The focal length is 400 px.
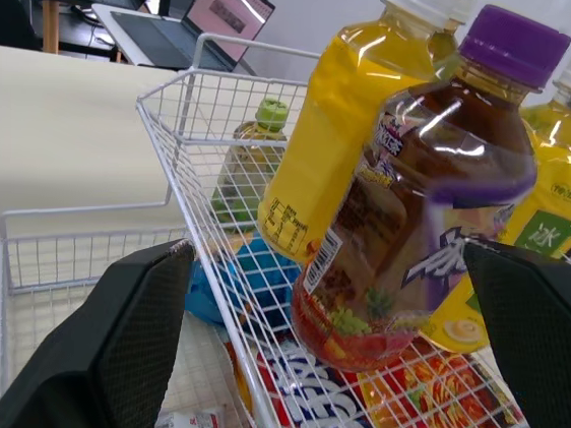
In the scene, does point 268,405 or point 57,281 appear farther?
point 57,281

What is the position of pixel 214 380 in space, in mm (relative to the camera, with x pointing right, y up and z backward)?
(-53, -127, -303)

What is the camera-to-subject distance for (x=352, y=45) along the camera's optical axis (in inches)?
6.71

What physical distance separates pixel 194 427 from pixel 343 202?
17.5 centimetres

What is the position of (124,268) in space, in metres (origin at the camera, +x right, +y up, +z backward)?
(-0.030, -0.010, -0.076)

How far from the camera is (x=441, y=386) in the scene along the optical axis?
0.223 metres

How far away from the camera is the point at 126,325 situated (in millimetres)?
65

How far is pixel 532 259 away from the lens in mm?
77

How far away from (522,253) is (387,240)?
61 mm

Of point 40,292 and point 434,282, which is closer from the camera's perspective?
point 434,282

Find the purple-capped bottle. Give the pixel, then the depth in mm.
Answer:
(420, 193), 128 mm

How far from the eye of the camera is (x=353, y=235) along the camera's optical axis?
0.152 meters

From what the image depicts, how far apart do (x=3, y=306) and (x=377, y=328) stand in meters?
0.241

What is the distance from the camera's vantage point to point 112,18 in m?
1.113

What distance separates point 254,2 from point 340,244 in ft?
3.709

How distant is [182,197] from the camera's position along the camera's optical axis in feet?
0.651

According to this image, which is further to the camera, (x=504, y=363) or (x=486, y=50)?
(x=486, y=50)

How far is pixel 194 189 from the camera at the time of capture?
0.770 feet

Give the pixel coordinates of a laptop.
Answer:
(192, 19)
